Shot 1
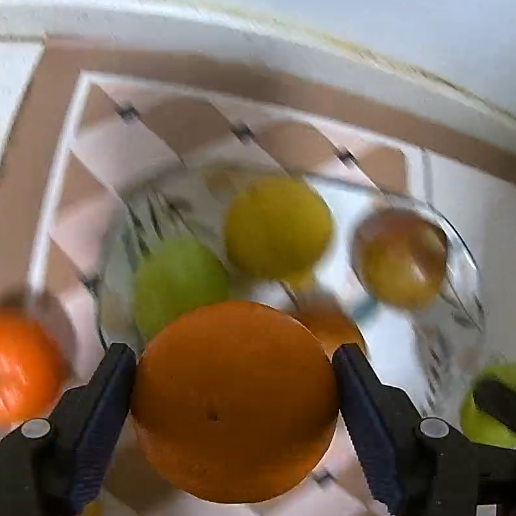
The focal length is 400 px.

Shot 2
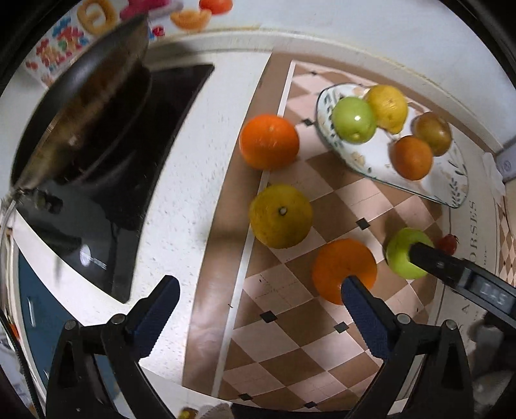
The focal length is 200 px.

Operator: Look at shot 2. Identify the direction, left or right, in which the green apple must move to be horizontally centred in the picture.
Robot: left
